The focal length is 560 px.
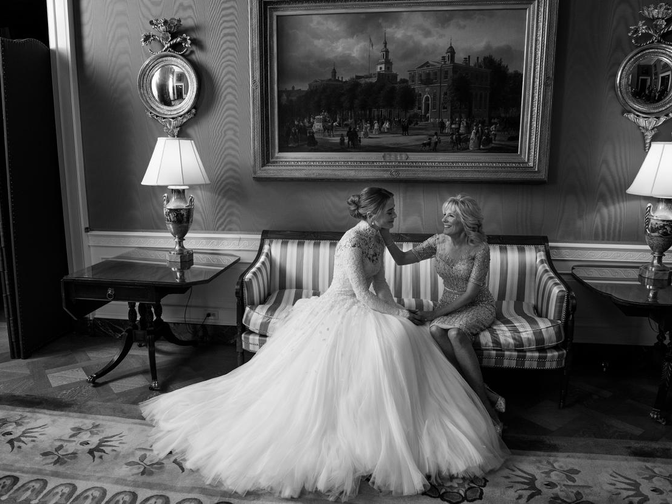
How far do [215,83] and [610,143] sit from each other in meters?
2.82

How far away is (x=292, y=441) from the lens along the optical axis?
101 inches

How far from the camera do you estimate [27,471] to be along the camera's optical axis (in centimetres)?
266

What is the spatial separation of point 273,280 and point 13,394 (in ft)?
5.97

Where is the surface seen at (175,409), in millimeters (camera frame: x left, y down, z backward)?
(880, 860, -3049)

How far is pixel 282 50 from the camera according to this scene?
3990 millimetres

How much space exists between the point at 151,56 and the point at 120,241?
4.71ft

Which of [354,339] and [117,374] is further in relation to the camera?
[117,374]

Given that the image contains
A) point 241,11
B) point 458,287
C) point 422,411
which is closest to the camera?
point 422,411

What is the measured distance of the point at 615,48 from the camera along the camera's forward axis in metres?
3.77

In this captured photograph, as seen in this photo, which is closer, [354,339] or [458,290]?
[354,339]

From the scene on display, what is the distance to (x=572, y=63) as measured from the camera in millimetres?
3815

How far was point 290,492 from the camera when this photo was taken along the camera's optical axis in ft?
7.98

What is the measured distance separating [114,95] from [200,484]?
300 cm

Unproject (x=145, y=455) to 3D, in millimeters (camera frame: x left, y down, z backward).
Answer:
(959, 1023, -2809)

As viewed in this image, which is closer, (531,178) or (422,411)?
(422,411)

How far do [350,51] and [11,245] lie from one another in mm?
2742

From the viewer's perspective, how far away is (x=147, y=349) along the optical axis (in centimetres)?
419

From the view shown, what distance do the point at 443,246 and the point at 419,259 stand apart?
175 millimetres

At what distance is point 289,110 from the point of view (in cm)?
407

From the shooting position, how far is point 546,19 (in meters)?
3.71

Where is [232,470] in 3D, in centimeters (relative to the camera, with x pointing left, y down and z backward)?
(46, 97, -249)

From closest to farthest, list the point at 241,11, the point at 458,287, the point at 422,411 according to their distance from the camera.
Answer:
1. the point at 422,411
2. the point at 458,287
3. the point at 241,11
